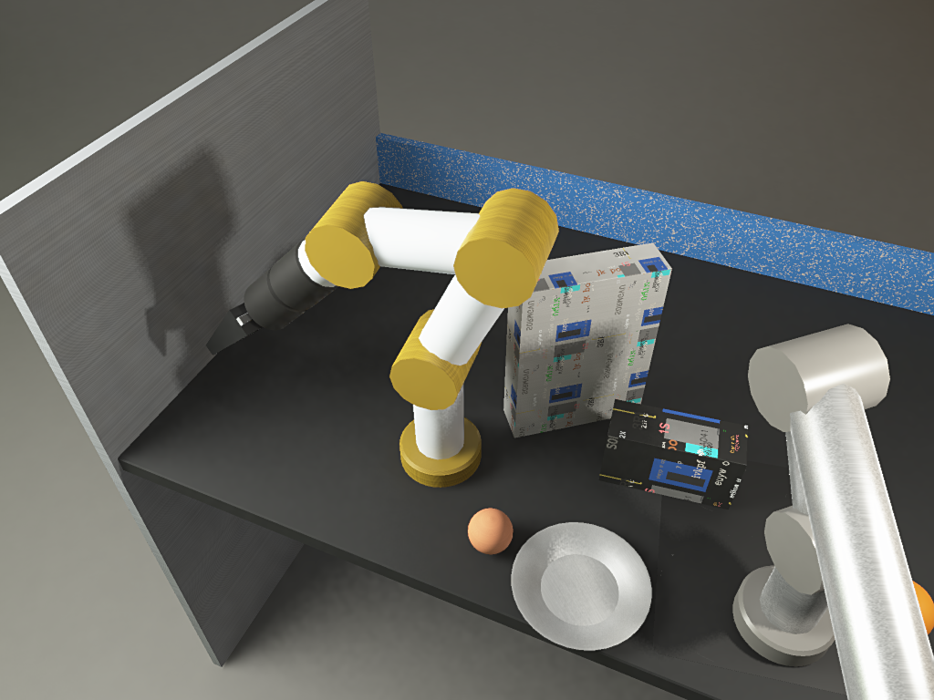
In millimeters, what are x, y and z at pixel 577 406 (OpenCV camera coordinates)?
(159, 80, 1092)

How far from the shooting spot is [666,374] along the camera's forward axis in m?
1.198

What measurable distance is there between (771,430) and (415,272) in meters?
0.656

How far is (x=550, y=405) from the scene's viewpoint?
107.5 centimetres

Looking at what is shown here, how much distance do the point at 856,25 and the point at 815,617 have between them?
3.982 meters

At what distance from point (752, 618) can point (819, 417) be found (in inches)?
12.14

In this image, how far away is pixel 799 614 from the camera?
0.829 meters

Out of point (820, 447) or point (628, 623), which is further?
point (628, 623)

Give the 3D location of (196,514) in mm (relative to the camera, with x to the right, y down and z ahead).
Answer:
(-465, 283, 1310)

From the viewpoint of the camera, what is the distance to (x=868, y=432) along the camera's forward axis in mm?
682

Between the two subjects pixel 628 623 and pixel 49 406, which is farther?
pixel 49 406

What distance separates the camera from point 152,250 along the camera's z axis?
1.035 metres

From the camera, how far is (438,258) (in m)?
0.805

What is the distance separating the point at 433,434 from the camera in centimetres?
100.0

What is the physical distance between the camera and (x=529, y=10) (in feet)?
13.377

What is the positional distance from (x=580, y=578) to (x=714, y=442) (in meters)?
0.243

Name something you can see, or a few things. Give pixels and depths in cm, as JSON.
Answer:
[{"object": "ball", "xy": [490, 530], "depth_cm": 93.5}, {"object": "plate", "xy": [581, 586], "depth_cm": 93.4}]
